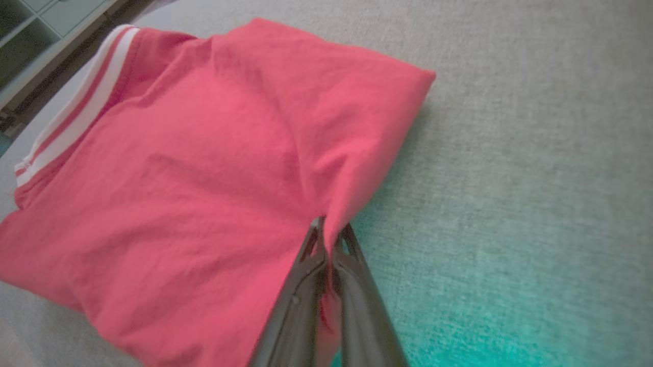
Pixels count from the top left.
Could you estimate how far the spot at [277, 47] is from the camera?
From where the picture was taken, the spot at [277, 47] is about 114 millimeters away.
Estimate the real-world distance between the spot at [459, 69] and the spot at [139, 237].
Measured point to point, the spot at [459, 69] and the spot at [139, 237] are 175 millimeters apart.
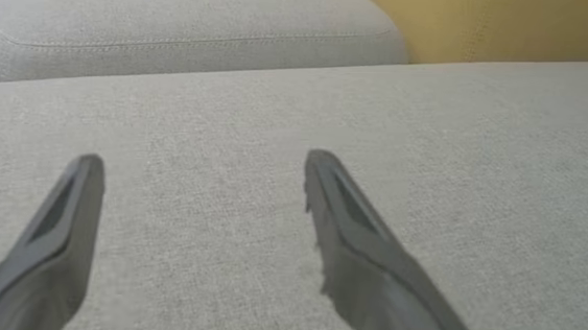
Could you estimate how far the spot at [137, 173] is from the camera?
From where the picture was taken, the spot at [137, 173] is about 290 millimeters away.
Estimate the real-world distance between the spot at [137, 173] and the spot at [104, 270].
Measured point to point, the spot at [137, 173] and the spot at [104, 270] are 74 millimeters apart.
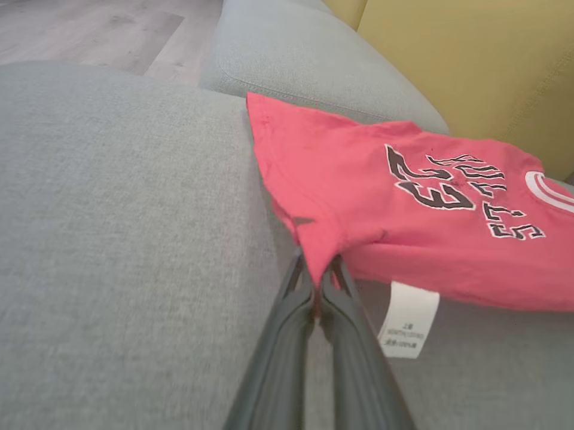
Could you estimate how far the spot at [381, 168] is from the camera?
From where the picture was taken, the spot at [381, 168] is about 241 millimeters away.
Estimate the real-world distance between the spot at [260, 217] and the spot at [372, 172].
Measured point to point, the spot at [260, 217] and the spot at [372, 172] are 95 millimeters apart.
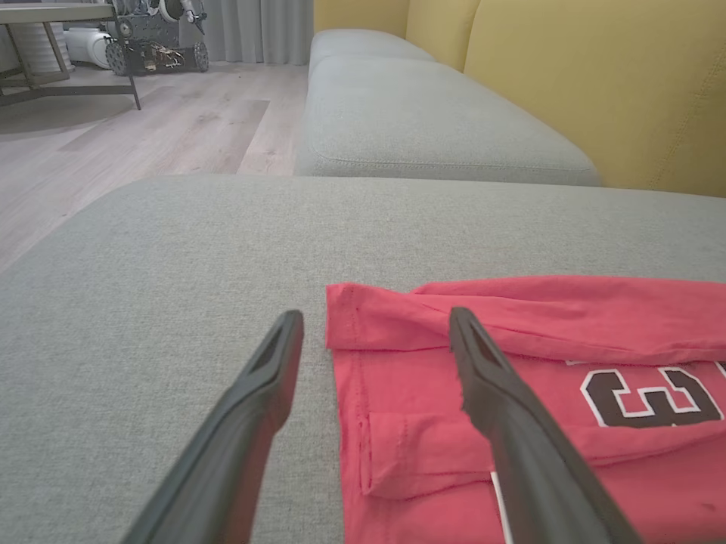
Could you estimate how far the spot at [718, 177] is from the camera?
From where the picture was taken, the spot at [718, 177] is about 610 millimeters away.
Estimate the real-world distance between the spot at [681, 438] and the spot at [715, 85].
Measured point to point, the spot at [681, 438] and the spot at [715, 85] are 642 millimeters apart.
